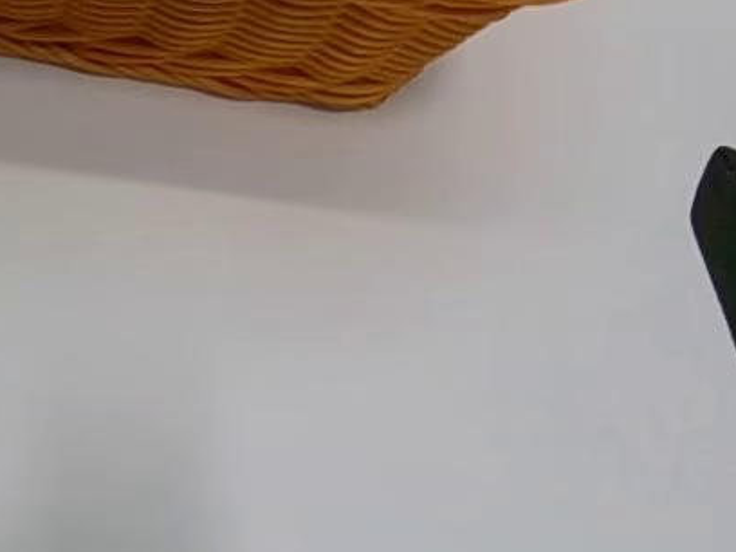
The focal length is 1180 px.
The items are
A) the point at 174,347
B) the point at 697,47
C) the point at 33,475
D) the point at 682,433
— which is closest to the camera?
the point at 33,475

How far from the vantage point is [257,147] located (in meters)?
0.366

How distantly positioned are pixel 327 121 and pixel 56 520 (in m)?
0.166

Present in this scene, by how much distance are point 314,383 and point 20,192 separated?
100 mm

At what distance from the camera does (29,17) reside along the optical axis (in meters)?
0.336

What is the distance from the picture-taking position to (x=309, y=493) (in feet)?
0.982

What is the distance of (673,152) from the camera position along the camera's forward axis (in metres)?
0.422

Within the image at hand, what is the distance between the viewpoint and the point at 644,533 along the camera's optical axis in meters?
0.324

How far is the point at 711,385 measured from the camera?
1.192 ft

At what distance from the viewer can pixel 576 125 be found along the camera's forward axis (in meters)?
0.417

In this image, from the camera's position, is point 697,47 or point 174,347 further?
point 697,47

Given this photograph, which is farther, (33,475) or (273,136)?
(273,136)

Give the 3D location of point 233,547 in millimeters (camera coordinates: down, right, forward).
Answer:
(65, -33, 283)

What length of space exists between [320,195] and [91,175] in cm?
7.0

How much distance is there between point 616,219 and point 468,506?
0.124 m

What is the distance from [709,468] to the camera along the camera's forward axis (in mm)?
345

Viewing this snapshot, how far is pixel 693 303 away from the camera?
1.254 feet

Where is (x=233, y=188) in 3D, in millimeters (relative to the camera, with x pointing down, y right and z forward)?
(-26, -41, 354)

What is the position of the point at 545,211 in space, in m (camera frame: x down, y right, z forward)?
(-0.020, 0.054, 0.387)

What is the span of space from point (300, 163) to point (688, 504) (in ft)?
0.479

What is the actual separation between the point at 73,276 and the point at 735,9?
294mm

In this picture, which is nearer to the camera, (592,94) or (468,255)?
(468,255)

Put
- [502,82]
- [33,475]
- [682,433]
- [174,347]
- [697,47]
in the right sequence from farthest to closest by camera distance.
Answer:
[697,47] → [502,82] → [682,433] → [174,347] → [33,475]
